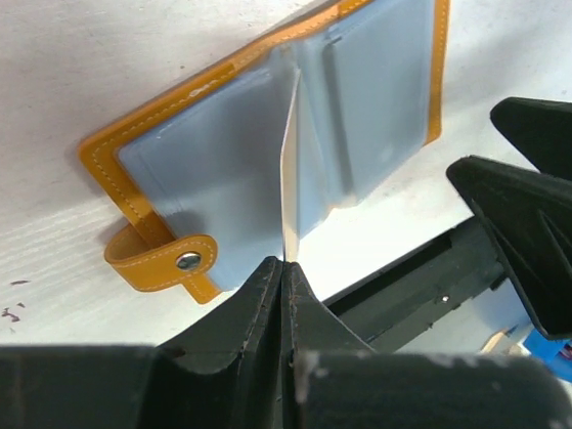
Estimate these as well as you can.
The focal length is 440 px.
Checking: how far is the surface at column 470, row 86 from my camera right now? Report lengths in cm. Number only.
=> 24.3
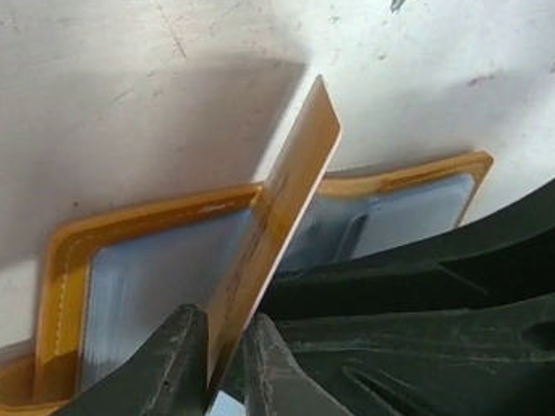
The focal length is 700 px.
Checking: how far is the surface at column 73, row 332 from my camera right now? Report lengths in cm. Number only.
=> 16.8
